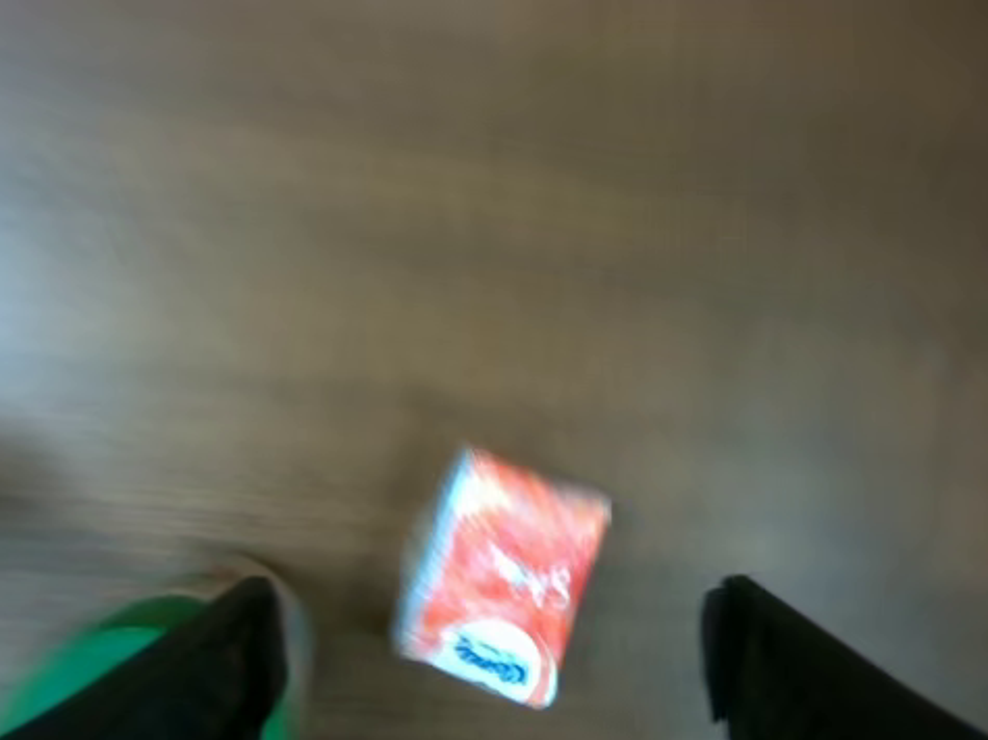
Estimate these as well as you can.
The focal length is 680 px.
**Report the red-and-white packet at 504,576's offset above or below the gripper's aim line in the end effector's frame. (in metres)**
It's 0.08m down.

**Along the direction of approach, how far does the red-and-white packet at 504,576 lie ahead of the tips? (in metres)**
Roughly 0.09m ahead of the tips.

